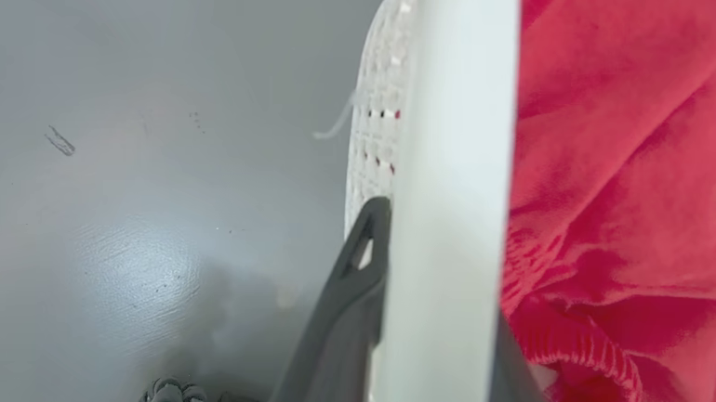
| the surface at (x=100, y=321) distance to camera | 360 mm |
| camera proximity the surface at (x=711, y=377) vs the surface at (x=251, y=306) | The surface at (x=711, y=377) |
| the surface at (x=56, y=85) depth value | 307 mm |
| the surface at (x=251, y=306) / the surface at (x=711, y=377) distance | 320 mm |
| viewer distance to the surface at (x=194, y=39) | 317 mm |
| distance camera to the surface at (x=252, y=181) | 359 mm |
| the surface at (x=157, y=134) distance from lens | 332 mm |
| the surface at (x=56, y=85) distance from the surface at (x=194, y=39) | 94 mm |
